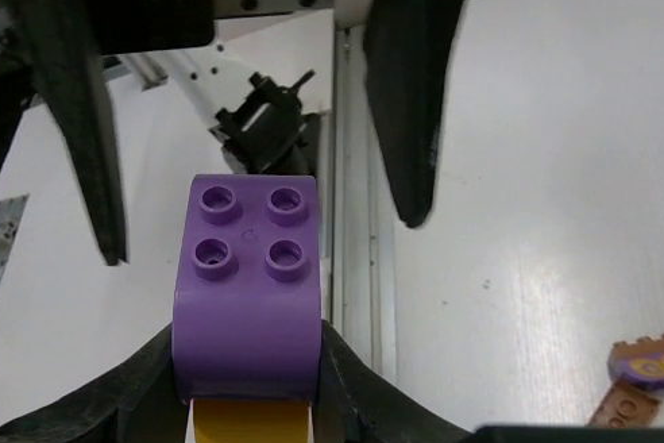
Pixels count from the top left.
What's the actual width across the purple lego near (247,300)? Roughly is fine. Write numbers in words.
thirty-one millimetres
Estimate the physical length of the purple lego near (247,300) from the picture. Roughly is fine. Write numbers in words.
fifty-three millimetres
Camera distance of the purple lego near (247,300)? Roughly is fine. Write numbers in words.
one hundred twelve millimetres
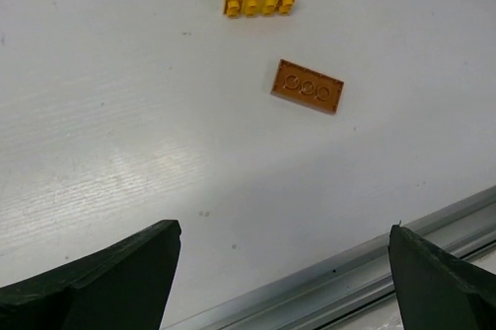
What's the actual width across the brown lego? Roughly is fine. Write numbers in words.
thirty-three millimetres
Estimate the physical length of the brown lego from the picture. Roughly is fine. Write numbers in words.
sixty-two millimetres
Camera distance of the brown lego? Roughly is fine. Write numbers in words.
three hundred sixty millimetres
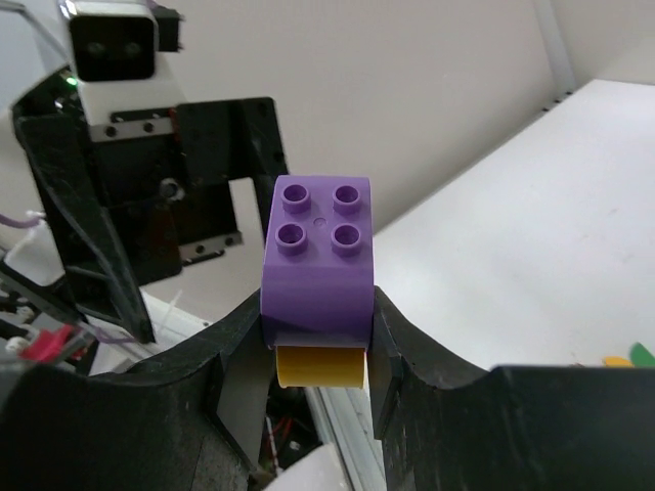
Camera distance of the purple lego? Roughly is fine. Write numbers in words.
one hundred twelve millimetres
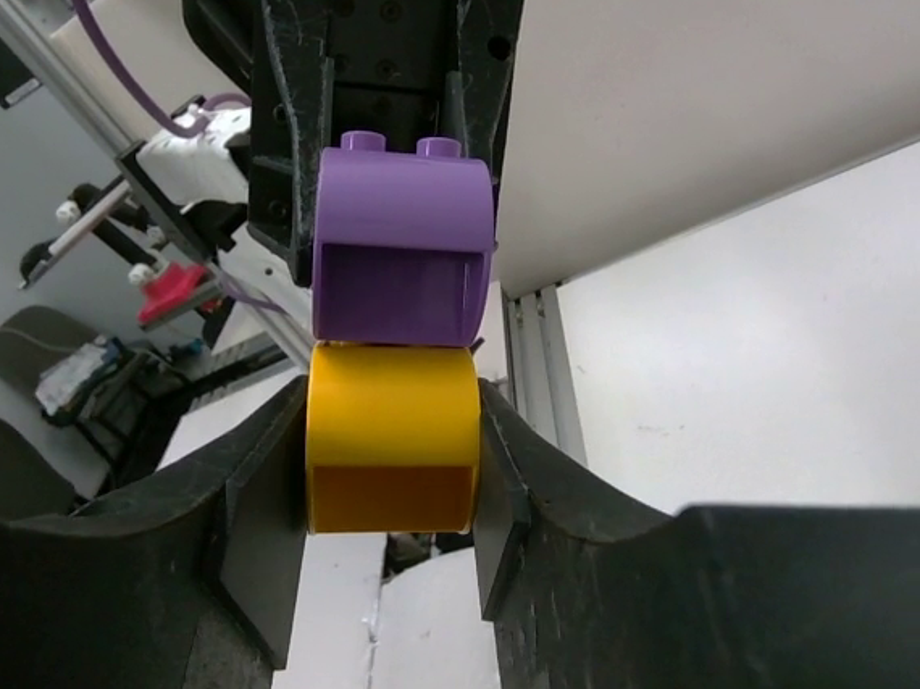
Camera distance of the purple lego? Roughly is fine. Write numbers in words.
one hundred fourteen millimetres
